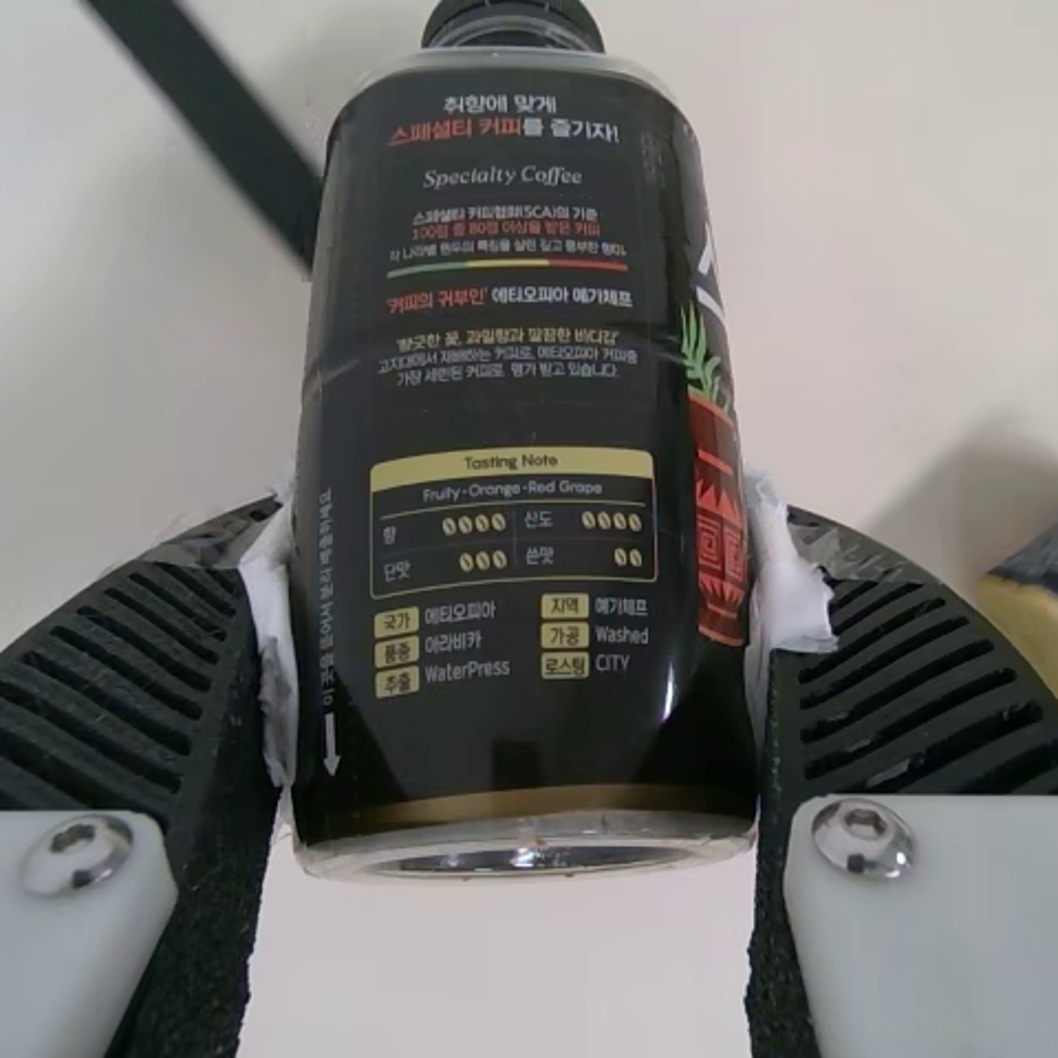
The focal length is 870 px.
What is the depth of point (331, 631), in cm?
9.5
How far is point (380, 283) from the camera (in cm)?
10.3
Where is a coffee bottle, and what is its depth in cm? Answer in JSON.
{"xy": [512, 422], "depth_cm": 9.6}
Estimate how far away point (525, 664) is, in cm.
8.9
